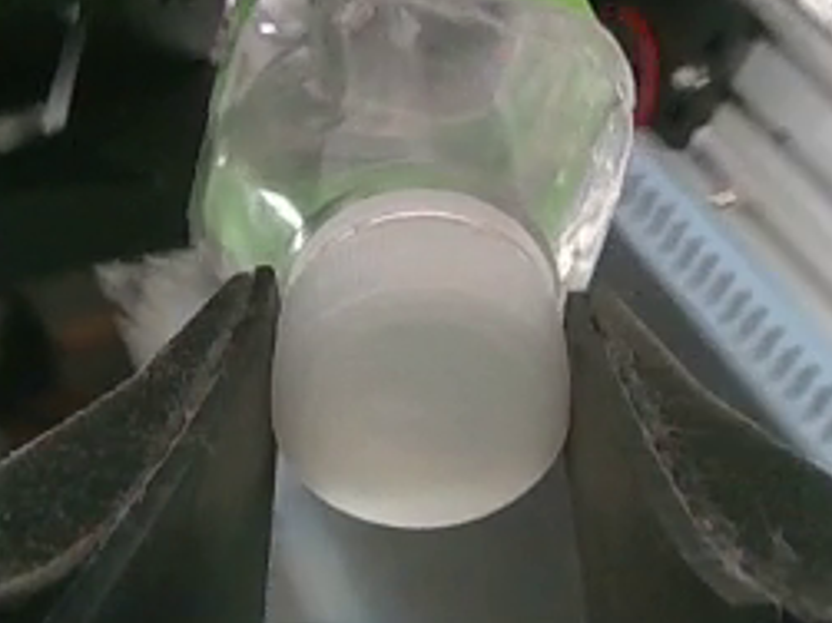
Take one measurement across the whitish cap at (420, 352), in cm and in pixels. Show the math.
True size ≈ 3.7 cm
Edge pixels: (420, 193), (420, 528)
Size in the image = 528 − 193 = 335 px
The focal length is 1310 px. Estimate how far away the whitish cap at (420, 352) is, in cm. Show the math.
Distance = focal length × true size ÷ size in the image = 1310 × 3.7 ÷ 335 = 14.5 cm
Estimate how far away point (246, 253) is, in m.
0.168
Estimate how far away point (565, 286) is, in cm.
16.2
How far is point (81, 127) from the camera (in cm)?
23.1
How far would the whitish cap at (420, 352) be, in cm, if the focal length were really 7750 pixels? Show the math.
Distance = focal length × true size ÷ size in the image = 7750 × 3.7 ÷ 335 = 85.6 cm
